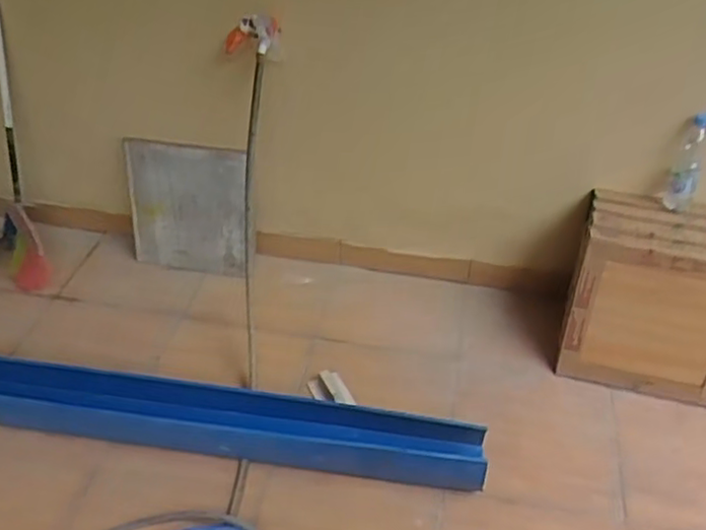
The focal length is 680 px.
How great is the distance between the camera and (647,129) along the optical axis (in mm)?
1553

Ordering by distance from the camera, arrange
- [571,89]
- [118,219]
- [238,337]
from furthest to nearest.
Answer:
[118,219] > [238,337] > [571,89]

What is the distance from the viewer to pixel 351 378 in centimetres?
177.6

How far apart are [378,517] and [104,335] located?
0.86 m

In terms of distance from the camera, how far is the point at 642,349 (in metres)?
1.57

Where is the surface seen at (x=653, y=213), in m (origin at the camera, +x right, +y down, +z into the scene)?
(0.677, -0.115, 1.543)

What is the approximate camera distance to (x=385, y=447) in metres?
1.45

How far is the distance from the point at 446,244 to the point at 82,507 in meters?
1.08

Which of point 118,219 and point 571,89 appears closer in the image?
point 571,89

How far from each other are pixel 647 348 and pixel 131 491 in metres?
1.18

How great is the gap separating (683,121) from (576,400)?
2.272 feet

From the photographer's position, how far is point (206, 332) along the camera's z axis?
5.797 ft

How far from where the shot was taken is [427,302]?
1868 millimetres

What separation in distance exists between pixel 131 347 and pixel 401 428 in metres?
0.74

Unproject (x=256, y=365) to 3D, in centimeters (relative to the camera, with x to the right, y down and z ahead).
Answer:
(-25.4, 26.2, 178.8)

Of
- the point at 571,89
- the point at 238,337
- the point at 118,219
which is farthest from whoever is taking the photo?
the point at 118,219

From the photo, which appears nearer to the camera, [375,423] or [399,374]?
[375,423]

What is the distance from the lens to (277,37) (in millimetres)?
1562

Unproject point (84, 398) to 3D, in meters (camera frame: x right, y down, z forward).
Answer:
(-0.598, 0.297, 1.515)

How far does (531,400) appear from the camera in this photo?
162.9cm

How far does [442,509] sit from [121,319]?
3.117 ft

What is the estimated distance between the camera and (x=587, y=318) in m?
1.55

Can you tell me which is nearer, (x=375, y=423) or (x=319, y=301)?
(x=375, y=423)
